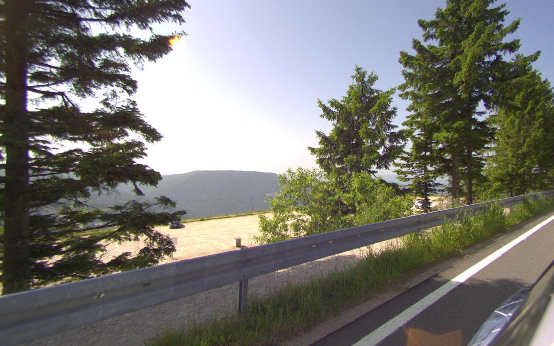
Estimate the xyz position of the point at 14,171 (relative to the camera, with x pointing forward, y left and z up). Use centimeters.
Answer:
(517, 466, -2)

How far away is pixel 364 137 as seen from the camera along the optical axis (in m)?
11.8

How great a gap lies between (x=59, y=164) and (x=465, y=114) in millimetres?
20941

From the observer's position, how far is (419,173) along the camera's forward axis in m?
18.1

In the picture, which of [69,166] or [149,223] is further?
[149,223]

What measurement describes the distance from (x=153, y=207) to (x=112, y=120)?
2.27 metres

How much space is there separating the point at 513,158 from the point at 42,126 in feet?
115

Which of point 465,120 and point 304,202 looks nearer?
point 304,202

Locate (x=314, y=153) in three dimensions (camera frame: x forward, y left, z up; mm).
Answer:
(12898, -1868, 708)

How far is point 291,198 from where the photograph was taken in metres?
8.86

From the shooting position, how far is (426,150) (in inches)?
717

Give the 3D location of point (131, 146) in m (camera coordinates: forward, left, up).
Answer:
(7.81, 3.86, 0.62)

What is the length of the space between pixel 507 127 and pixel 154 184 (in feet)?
129

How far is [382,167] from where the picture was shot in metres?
11.8

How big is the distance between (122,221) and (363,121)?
950cm

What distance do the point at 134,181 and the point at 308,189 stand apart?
4.58 m

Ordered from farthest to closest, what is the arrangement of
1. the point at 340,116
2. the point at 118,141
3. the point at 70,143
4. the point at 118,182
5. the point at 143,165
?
the point at 340,116, the point at 118,141, the point at 70,143, the point at 143,165, the point at 118,182

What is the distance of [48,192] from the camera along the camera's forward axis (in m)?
6.28

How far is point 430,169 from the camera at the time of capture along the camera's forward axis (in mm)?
17685

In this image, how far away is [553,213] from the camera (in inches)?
436

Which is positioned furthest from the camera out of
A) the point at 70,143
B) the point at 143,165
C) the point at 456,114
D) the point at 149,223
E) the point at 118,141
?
the point at 149,223

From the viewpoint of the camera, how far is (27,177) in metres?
5.31

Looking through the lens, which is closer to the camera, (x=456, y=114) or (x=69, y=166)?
(x=69, y=166)
